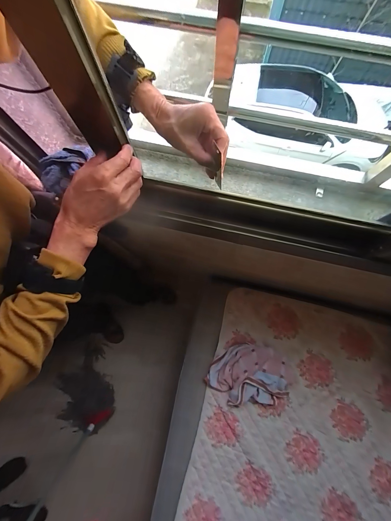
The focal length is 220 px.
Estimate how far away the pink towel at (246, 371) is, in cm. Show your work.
Opposite edges: (205, 380), (287, 380)
Real size ~ 30.4 cm
Size in the image = 287 - 205 = 82 px
Distance from the camera = focal length * real size / size in the image = 220 * 30.4 / 82 = 81.6 cm
